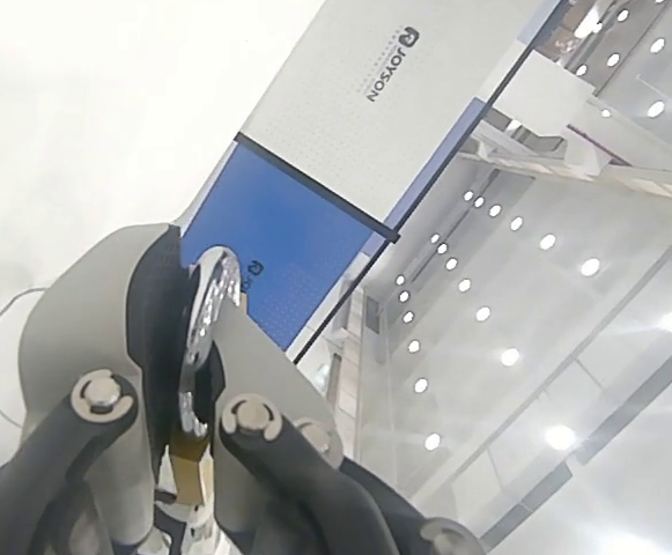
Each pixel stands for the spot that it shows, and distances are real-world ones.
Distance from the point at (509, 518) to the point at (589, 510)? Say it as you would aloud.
one hundred centimetres
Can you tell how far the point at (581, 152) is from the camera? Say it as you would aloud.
eight hundred thirty centimetres
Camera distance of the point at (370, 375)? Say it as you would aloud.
nine hundred fifty-eight centimetres
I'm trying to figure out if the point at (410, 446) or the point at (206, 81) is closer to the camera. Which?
the point at (206, 81)
